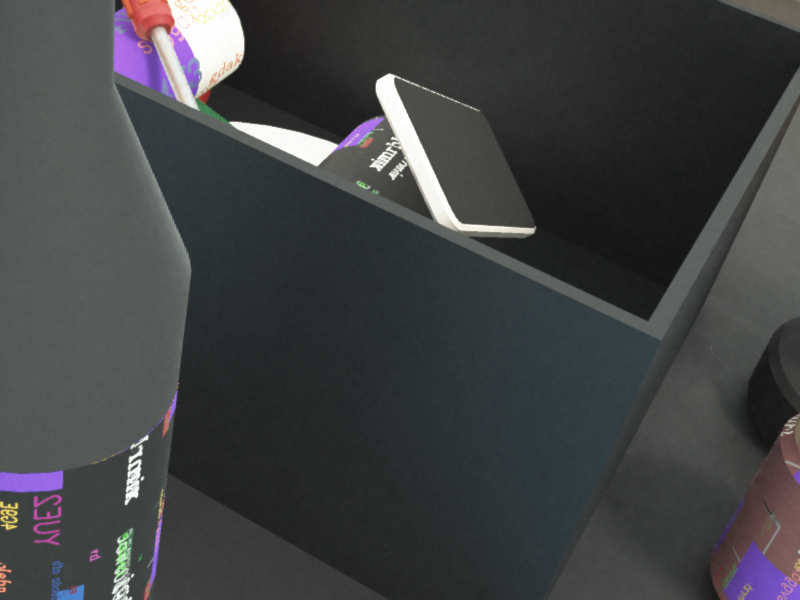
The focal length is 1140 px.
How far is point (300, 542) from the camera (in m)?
0.463
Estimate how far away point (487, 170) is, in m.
0.538
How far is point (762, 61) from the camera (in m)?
0.579
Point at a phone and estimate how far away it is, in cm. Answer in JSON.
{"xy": [455, 162], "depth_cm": 48.9}
